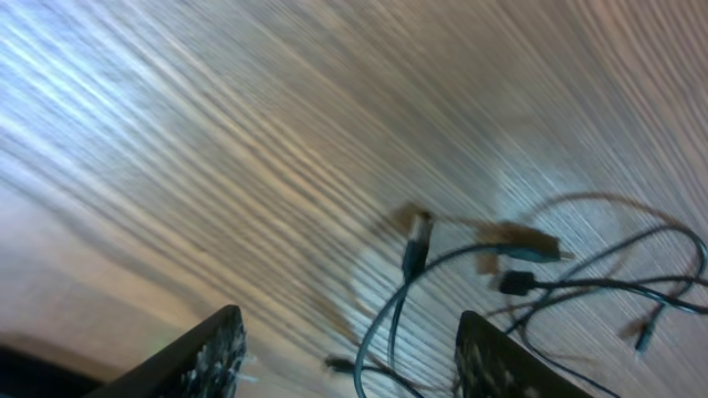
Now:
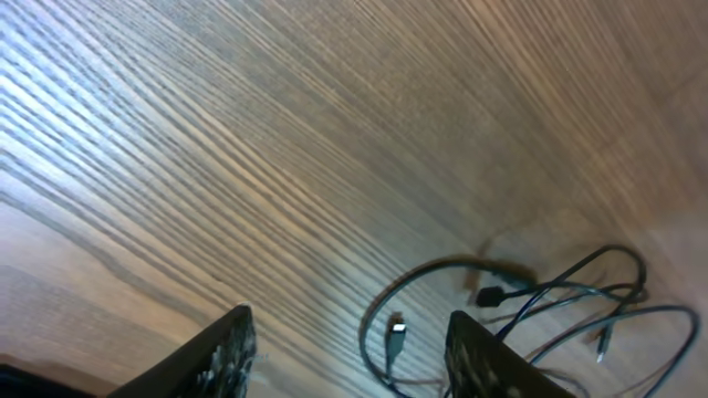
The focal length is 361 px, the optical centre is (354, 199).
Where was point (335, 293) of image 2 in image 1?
[335, 268]
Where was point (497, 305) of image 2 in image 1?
[523, 294]
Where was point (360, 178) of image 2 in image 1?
[366, 130]
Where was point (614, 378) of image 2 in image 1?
[652, 374]
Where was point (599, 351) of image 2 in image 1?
[637, 346]
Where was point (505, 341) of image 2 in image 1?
[529, 328]
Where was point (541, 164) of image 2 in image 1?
[593, 118]
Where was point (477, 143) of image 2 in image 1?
[514, 88]
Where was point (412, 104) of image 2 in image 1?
[434, 33]
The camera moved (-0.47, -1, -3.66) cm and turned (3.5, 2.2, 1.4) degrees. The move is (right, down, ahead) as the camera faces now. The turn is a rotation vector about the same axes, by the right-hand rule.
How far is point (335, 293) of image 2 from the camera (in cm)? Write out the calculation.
Same point in image 1: (335, 268)
Lens distortion: small
Without the rotation = (335, 268) rotated by (-3.5, -2.2, -1.4) degrees = (323, 292)
Disparity in x = 323 − 335 = -12 px
Pixels from centre = 323 − 354 = -31 px
Depth = (focal length × move right − pixels from centre × move ahead) / disparity = (361 × (-0.47) − (-31) × (-3.66)) / (-12) = (-169.67 − 113.46) / (-12) = -283.13 / (-12) = 23.6 cm
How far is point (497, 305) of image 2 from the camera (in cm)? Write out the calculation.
Same point in image 1: (523, 294)
Lens distortion: small
Without the rotation = (523, 294) rotated by (-3.5, -2.2, -1.4) degrees = (512, 312)
Disparity in x = 512 − 497 = 15 px
Pixels from centre = 512 − 354 = 158 px
Depth = (focal length × move right − pixels from centre × move ahead) / disparity = (361 × (-0.47) − 158 × (-3.66)) / 15 = (-169.67 − (-578.28)) / 15 = 408.61 / 15 = 27.2 cm
